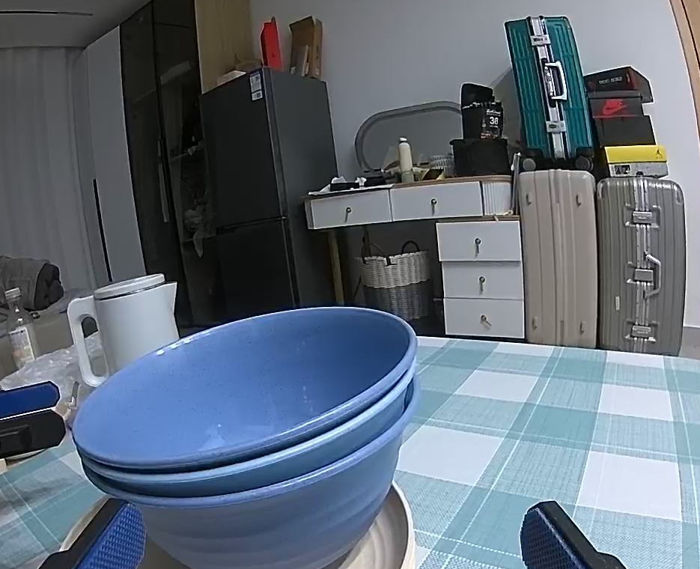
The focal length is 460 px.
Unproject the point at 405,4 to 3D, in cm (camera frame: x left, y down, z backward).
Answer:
(-34.7, -177.0, -245.7)

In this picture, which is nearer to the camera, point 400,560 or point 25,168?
point 400,560

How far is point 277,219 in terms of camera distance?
250.2 centimetres

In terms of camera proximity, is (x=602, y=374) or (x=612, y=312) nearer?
(x=602, y=374)

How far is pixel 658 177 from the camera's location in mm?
1614

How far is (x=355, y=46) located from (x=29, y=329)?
2.523 meters

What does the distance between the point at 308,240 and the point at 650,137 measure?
1867mm

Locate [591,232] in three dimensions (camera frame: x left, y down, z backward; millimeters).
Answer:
(-994, -254, -1714)

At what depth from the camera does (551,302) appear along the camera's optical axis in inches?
73.63

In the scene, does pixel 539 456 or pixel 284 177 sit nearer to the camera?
pixel 539 456

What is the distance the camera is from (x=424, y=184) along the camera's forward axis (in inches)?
82.04

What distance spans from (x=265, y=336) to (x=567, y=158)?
1.874 metres

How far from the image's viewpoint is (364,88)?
272.5cm

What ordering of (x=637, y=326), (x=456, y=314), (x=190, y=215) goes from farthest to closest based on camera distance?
(x=190, y=215)
(x=456, y=314)
(x=637, y=326)

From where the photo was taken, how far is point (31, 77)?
304.8cm

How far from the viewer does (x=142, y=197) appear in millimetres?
3280

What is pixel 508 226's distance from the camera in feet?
6.274

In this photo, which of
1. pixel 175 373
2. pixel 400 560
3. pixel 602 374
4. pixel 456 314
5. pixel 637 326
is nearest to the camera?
pixel 400 560

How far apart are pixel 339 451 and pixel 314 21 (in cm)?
318.0

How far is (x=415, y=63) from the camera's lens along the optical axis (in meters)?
2.522

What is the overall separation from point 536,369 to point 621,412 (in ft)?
0.521

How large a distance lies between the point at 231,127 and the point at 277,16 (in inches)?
44.47

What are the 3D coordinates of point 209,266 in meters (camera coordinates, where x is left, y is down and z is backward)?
(0.949, -0.145, -3.029)
